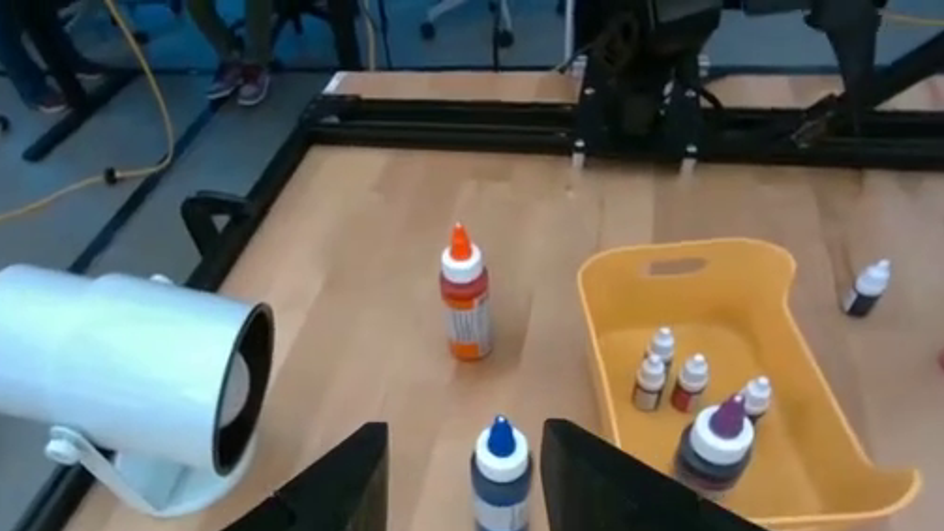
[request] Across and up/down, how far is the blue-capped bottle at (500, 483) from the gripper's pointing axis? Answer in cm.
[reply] right by 3.3 cm / down by 12.2 cm
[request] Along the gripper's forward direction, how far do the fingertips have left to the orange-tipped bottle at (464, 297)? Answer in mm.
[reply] approximately 315 mm
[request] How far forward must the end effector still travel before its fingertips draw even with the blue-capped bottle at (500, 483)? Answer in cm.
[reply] approximately 17.8 cm
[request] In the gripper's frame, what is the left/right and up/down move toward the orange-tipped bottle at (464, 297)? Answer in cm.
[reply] right by 2.2 cm / down by 5.9 cm
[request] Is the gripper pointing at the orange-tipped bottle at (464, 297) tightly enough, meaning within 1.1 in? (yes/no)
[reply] no
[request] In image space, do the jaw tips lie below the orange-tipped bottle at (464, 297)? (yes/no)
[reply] yes
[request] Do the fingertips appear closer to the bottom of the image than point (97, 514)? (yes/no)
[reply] no
